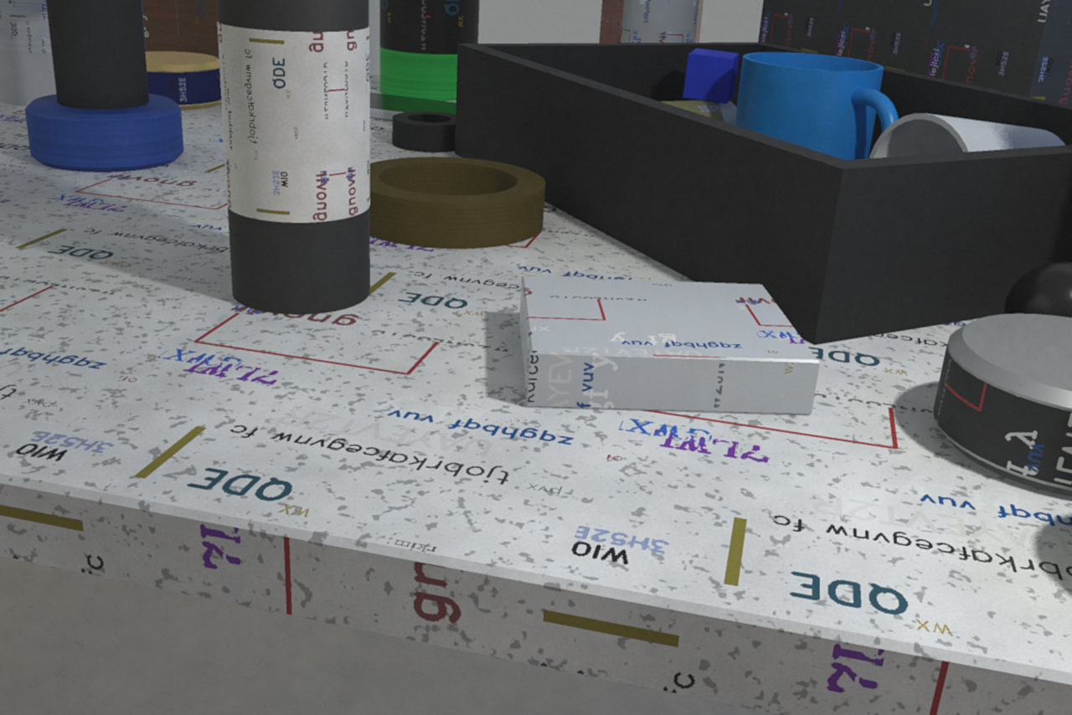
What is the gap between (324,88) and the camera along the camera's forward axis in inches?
16.94

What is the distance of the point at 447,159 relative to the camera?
25.30 inches

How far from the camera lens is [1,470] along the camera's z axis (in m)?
0.328

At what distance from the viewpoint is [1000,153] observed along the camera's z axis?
1.578ft

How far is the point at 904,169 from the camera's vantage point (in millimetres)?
448

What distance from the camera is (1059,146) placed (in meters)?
0.504

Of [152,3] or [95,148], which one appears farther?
[152,3]

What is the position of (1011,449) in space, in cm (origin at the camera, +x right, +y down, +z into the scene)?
(15.2, 2.9, 35.1)

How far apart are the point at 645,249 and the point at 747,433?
0.677ft

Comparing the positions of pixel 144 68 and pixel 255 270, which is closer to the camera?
pixel 255 270

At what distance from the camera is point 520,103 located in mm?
671

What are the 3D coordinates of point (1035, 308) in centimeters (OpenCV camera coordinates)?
(19.8, -1.9, 43.6)

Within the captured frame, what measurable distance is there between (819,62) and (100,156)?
1.520 ft

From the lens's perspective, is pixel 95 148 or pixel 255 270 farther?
pixel 95 148

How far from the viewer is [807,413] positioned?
0.395 meters

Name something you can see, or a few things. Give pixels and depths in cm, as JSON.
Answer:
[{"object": "block", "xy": [710, 75], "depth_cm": 74.6}]

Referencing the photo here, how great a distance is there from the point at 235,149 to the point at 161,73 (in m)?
0.455

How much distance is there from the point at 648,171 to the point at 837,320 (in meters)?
0.141
